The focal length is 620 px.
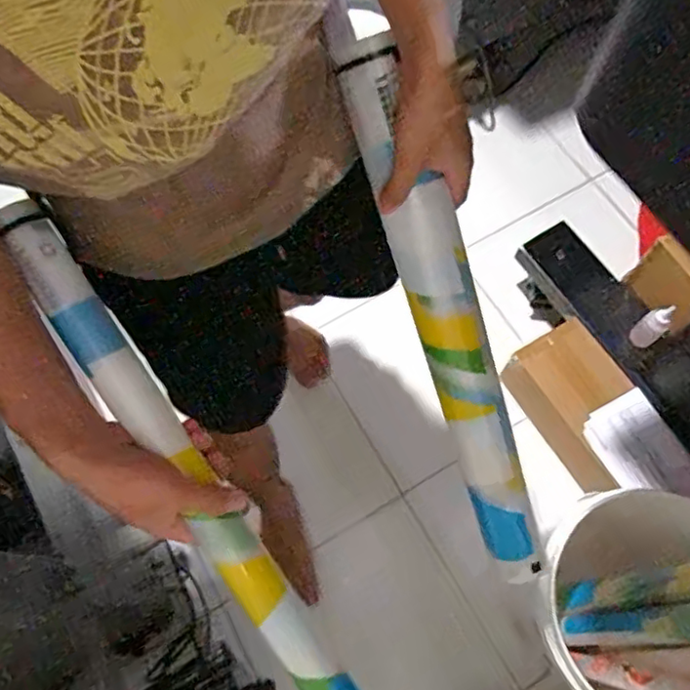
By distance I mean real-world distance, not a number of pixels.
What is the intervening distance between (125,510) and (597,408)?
35.26 inches

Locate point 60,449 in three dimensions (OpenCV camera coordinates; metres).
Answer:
(-0.206, 0.076, 0.447)

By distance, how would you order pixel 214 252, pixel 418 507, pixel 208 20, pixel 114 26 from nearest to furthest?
pixel 114 26
pixel 208 20
pixel 214 252
pixel 418 507

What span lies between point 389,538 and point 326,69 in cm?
92.2

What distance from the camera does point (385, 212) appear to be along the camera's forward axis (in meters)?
0.57

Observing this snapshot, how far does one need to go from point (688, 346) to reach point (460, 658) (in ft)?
2.23

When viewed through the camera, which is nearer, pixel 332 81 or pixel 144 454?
pixel 144 454

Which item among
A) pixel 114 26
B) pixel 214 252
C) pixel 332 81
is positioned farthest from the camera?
pixel 214 252

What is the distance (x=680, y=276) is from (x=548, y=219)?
1.014ft

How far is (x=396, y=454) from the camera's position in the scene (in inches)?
49.47

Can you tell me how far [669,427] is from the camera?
109.1cm

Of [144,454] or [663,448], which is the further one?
[663,448]

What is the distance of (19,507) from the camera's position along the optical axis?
654 millimetres

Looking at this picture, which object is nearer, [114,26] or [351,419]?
[114,26]

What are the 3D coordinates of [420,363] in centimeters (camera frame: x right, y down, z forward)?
(15.6, 3.8, 127.9)

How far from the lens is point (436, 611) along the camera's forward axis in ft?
3.76

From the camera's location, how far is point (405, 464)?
1.25m

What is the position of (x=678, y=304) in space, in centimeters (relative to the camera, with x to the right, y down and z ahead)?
(58.2, -7.1, 107.6)

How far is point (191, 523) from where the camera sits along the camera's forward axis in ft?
1.65

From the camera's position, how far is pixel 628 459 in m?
1.08

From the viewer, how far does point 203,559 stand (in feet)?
3.82

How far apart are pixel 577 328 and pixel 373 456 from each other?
18.53 inches

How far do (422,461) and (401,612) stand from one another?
0.29 meters
